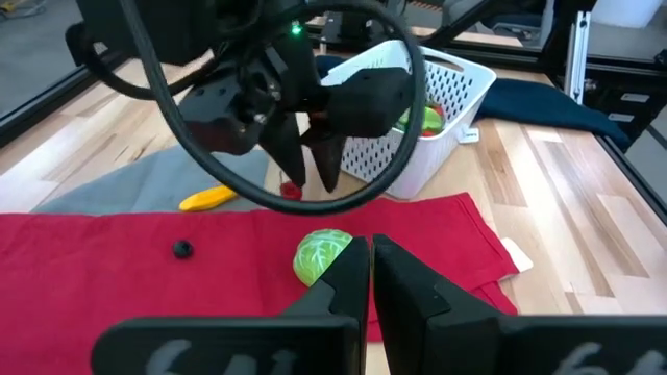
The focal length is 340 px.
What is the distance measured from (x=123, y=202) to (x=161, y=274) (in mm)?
95

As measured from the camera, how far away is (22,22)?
2.685 metres

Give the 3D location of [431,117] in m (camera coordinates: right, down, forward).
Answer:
(0.113, -0.088, 0.402)

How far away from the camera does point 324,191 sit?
35.2cm

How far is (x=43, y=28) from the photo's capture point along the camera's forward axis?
2.647 metres

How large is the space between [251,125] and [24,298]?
209mm

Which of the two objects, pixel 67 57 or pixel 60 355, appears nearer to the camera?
pixel 60 355

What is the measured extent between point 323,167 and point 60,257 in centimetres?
21.5

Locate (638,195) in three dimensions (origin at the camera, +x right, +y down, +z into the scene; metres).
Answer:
(0.347, 0.005, 0.385)

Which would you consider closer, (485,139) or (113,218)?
(113,218)

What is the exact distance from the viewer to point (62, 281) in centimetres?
24.6

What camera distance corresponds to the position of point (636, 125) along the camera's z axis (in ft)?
2.129

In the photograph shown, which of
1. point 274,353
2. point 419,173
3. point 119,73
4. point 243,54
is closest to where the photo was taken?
point 274,353

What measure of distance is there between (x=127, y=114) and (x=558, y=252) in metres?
0.514

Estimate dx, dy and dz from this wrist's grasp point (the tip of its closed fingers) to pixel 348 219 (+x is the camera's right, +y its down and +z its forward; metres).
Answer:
(0.001, 0.008, 0.208)

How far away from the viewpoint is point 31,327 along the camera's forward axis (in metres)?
0.221

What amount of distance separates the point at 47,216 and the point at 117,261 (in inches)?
3.44

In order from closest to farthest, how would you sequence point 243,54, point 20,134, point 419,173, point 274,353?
point 274,353 → point 243,54 → point 419,173 → point 20,134

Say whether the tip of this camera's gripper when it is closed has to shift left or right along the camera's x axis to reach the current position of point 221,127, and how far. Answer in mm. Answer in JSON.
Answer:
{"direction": "left", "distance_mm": 72}

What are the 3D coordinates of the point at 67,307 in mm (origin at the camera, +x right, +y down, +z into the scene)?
(-188, 81, 232)

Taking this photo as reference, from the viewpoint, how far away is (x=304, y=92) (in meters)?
0.229

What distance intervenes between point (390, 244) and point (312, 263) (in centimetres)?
16.1

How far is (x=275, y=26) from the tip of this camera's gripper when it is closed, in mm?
154

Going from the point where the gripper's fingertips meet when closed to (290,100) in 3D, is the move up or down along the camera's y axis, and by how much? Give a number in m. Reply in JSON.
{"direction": "up", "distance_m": 0.078}

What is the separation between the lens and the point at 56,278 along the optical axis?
9.70 inches

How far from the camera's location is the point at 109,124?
41.1cm
